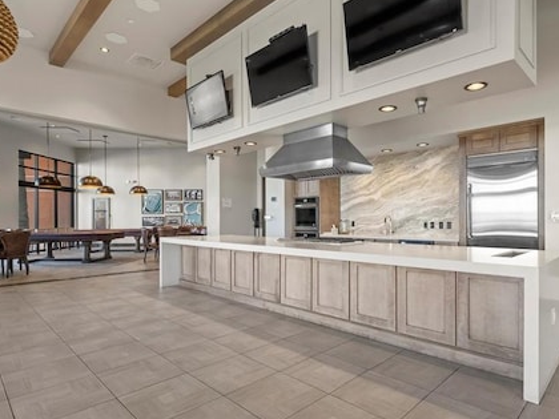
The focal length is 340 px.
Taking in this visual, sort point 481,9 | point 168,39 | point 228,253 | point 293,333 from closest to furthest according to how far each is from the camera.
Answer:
point 481,9 < point 293,333 < point 228,253 < point 168,39

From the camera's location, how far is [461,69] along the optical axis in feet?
7.72

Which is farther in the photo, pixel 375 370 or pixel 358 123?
pixel 358 123

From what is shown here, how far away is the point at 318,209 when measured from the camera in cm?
689

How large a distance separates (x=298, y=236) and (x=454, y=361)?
5.15 meters

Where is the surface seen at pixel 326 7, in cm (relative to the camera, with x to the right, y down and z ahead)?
(48, -198, 334)

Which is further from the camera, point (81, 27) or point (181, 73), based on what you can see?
point (181, 73)

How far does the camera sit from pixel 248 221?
8.65 metres

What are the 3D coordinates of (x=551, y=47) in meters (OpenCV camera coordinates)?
(3.13, -1.86, 3.66)

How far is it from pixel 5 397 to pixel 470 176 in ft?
16.7

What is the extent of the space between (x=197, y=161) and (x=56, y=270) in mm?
6360

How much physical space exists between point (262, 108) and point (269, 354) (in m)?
2.74

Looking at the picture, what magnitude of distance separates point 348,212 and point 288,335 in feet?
12.8

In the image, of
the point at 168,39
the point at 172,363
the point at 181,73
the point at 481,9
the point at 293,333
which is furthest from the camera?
the point at 181,73

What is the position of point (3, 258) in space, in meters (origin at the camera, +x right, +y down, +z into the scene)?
(-5.13, 0.93, 6.91)

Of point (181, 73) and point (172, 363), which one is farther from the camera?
point (181, 73)

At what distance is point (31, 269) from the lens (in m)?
8.23

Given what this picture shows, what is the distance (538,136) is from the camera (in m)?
3.88

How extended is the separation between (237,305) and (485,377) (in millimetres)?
2893

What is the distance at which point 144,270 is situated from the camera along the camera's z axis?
7561mm

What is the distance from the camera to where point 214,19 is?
192 inches

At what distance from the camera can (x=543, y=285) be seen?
6.47 feet

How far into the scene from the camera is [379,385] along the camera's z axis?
2.19m
